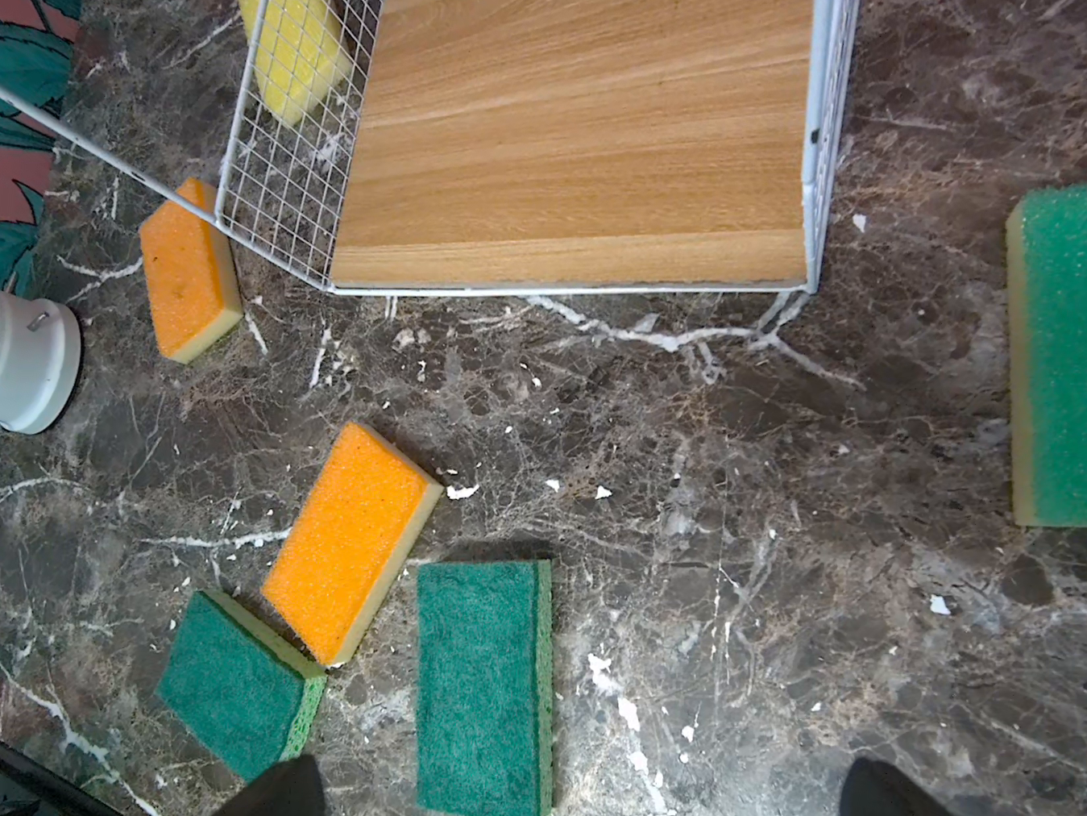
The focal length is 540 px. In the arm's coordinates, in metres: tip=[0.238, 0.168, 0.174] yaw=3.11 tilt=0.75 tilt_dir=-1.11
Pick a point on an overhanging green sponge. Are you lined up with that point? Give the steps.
Overhanging green sponge: at (242, 684)
Where the gripper would land, going straight down: (726, 665)
Offset right in the picture ≈ -0.287 m
Offset up in the picture ≈ -0.026 m
Picture right, in the arm's axes = (cos(yaw), sin(yaw)) = (cos(3.11), sin(3.11)) = (-1.000, 0.032)
Picture up, in the arm's axes = (-sin(yaw), cos(yaw)) = (-0.032, -1.000)
Move = offset right · picture right + offset up · picture up = -0.287 · (-1.000, 0.032) + (-0.026) · (-0.032, -1.000) = (0.288, 0.017) m
Target = tip + move = (0.238, 0.168) + (0.288, 0.017) = (0.526, 0.185) m
Distance to move = √(0.288² + 0.017²) = 0.289 m
Lined up (within 0.02 m)? 0.289 ≥ 0.02, so no
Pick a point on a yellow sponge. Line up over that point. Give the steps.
Yellow sponge: at (371, 500)
Where the gripper would land, going straight down: (726, 665)
Offset right in the picture ≈ -0.191 m
Offset up in the picture ≈ 0.076 m
Picture right, in the arm's axes = (cos(yaw), sin(yaw)) = (cos(3.11), sin(3.11)) = (-1.000, 0.032)
Picture up, in the arm's axes = (-sin(yaw), cos(yaw)) = (-0.032, -1.000)
Move = offset right · picture right + offset up · picture up = -0.191 · (-1.000, 0.032) + 0.076 · (-0.032, -1.000) = (0.189, -0.082) m
Target = tip + move = (0.238, 0.168) + (0.189, -0.082) = (0.427, 0.086) m
Distance to move = √(0.189² + (-0.082)²) = 0.206 m
Already lined up (within 0.02 m)? 0.206 ≥ 0.02, so no
